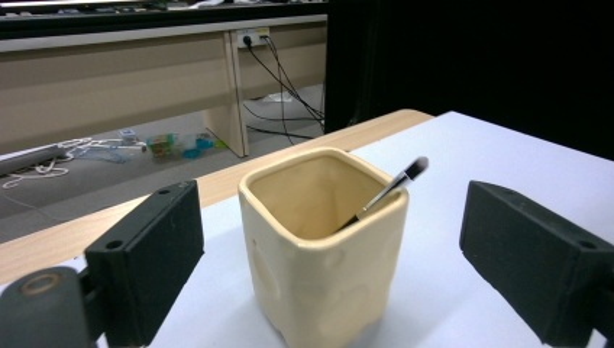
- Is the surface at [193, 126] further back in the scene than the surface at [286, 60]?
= Yep
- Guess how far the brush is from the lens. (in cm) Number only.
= 18.4
